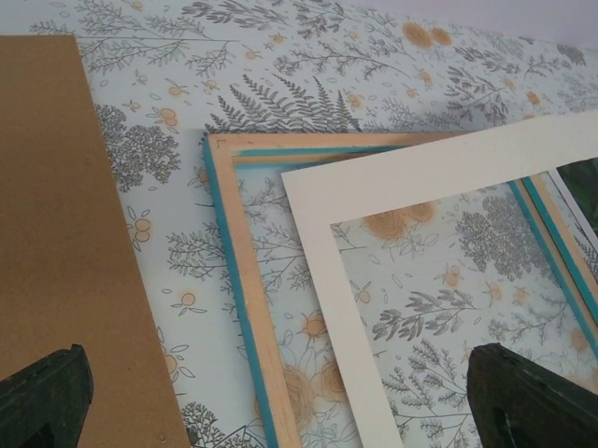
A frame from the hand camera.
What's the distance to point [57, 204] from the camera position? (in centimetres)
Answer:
24.2 cm from the camera.
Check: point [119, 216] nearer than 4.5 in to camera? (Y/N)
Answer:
N
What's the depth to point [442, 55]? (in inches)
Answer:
The camera is 19.3 in from point [442, 55].
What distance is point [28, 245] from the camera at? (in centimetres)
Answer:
The camera is 22.6 cm from point [28, 245].
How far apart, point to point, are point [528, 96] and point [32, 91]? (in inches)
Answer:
approx 21.5 in
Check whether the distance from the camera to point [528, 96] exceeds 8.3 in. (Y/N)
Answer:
Y
